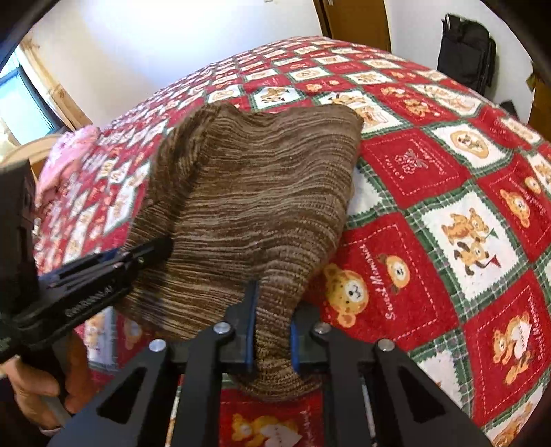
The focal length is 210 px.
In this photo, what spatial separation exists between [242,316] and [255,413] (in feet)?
0.27

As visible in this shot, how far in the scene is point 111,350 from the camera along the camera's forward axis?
148 mm

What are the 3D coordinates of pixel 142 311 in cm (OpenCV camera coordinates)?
(-10.8, 6.5, 14.7)

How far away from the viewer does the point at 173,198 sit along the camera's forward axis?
17.1 cm

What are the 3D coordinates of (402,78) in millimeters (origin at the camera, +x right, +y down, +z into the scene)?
(260, -307, 265)

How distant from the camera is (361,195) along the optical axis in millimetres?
163

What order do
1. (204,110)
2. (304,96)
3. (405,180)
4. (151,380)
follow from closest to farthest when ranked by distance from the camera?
(151,380)
(405,180)
(204,110)
(304,96)

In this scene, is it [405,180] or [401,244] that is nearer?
[401,244]

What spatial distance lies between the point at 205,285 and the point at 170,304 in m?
0.04

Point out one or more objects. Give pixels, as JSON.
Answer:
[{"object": "pink cloth", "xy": [64, 154]}]

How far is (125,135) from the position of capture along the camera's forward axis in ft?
1.86

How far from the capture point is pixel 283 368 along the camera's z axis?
0.08 metres

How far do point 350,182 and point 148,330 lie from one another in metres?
0.20

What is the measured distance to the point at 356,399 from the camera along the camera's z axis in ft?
0.14

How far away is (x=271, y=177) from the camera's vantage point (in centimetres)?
15.9

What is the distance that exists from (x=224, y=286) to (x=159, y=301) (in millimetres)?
60

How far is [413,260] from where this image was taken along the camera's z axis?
121 mm

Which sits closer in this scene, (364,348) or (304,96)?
(364,348)
